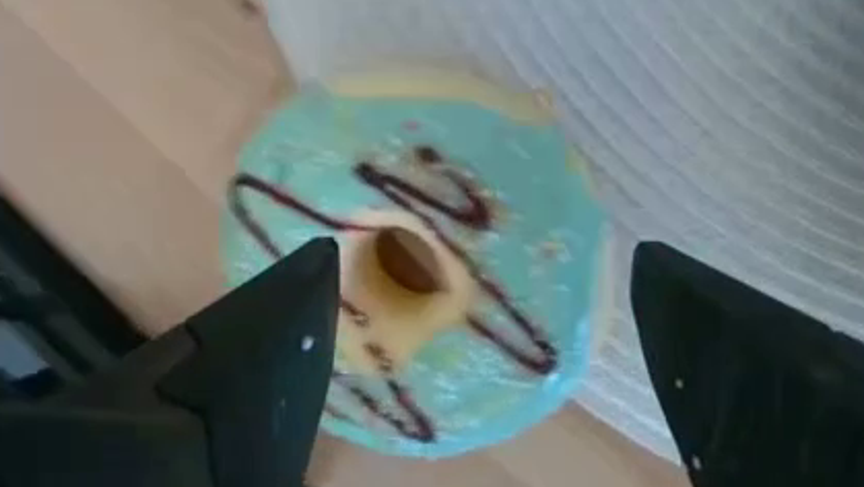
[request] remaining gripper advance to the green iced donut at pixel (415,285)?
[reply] Roughly 1.3 centimetres.
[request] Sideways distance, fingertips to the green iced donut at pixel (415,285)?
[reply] 1.4 centimetres left.
